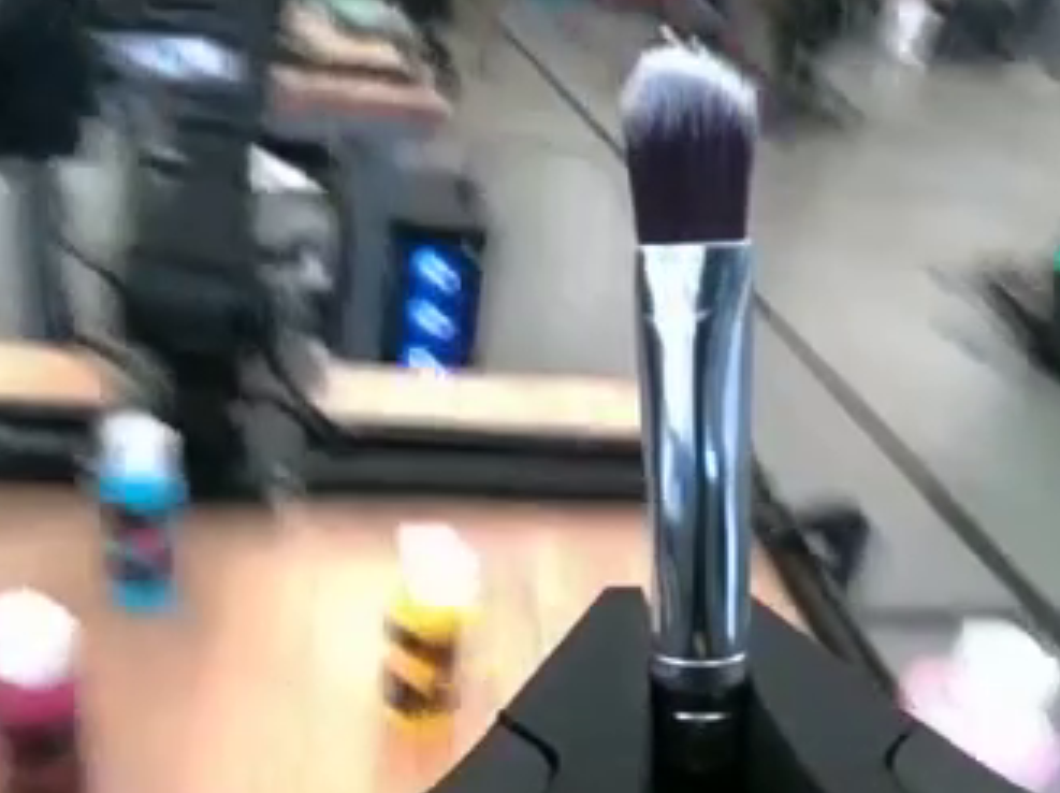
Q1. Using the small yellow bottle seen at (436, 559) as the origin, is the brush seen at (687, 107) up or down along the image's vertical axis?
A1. Up.

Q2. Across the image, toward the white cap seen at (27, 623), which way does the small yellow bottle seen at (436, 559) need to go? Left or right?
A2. Left.

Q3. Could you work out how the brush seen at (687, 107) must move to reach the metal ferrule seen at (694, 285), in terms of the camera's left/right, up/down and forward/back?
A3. Right by 0.1cm / down by 1.3cm / forward by 0.4cm.

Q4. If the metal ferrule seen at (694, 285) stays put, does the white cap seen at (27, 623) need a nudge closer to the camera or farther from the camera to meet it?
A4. Closer.

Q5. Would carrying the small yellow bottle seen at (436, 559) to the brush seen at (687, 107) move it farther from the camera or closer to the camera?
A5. Closer.

